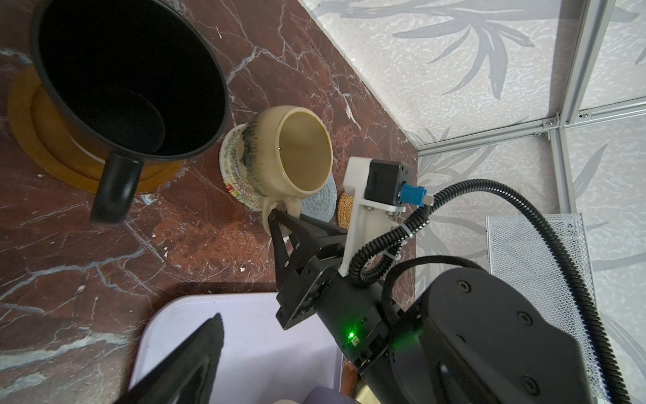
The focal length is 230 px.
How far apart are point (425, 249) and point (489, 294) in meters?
0.759

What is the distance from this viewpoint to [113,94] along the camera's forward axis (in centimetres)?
19.0

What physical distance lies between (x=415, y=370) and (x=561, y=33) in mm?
653

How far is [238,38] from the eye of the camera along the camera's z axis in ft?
0.970

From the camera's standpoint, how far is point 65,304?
0.559ft

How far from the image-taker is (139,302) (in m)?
0.203

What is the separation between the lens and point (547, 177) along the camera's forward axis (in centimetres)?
64.0

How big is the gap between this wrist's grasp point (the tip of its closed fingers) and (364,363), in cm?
9.3

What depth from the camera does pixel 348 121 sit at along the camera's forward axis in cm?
48.3

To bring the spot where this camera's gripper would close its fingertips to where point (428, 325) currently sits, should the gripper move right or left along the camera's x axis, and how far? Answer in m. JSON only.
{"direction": "right", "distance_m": 0.042}

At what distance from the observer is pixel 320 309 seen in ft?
0.615

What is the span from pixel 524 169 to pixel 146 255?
911 millimetres

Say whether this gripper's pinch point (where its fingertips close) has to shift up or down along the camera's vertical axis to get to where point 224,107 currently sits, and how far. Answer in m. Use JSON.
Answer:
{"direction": "up", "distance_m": 0.112}

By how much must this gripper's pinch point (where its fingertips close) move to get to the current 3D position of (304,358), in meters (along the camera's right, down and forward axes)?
(-0.026, 0.173, 0.252)

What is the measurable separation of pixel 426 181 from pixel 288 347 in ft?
2.427

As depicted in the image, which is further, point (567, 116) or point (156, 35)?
point (567, 116)

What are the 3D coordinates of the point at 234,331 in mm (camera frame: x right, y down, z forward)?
(-102, 142, 265)

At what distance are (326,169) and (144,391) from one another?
0.232 m

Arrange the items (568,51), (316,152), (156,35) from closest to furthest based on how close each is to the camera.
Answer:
1. (156,35)
2. (316,152)
3. (568,51)

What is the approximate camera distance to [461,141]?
783mm

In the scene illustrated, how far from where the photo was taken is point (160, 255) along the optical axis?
0.218 m

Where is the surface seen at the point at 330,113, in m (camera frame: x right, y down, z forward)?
(0.017, -0.157, 0.438)

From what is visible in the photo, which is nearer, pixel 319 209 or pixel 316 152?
pixel 316 152

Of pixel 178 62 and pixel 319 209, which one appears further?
pixel 319 209

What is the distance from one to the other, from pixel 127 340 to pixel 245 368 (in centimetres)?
13.2

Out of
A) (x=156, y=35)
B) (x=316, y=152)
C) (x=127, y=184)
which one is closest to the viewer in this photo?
(x=127, y=184)

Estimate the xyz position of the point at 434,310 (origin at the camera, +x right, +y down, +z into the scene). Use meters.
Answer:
(0.051, 0.047, 0.104)
